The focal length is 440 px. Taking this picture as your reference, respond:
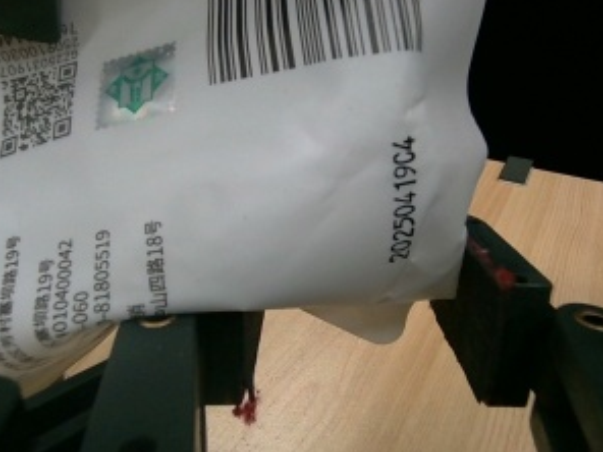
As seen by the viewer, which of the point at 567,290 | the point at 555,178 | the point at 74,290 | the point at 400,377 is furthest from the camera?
the point at 555,178

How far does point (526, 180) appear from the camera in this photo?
34.8 centimetres

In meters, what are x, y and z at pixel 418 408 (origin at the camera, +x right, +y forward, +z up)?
(0.051, 0.192, -0.079)

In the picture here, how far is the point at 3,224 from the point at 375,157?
0.056 m

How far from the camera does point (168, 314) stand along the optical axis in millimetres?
63

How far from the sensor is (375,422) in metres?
0.188

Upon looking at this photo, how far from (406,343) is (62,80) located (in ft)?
0.643

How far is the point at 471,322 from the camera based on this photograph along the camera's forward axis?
3.01 inches

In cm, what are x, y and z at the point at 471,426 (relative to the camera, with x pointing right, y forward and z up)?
(7.1, 18.4, -8.4)

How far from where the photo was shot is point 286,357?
21.8 cm

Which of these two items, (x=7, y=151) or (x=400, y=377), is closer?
(x=7, y=151)

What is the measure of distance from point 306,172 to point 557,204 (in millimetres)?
321

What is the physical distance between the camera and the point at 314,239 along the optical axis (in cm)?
5.9

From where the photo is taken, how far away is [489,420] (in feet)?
0.611

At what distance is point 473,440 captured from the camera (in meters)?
0.179

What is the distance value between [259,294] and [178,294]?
1.1cm

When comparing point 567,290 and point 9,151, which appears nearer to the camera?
point 9,151
